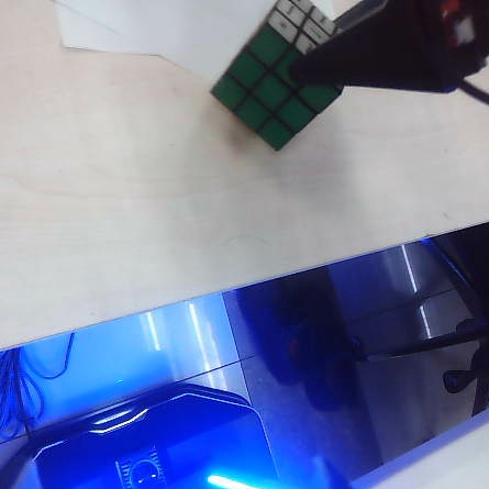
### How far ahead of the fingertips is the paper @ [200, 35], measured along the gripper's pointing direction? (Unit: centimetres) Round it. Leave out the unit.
31

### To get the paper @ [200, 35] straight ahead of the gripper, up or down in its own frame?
up

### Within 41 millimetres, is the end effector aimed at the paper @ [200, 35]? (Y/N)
N

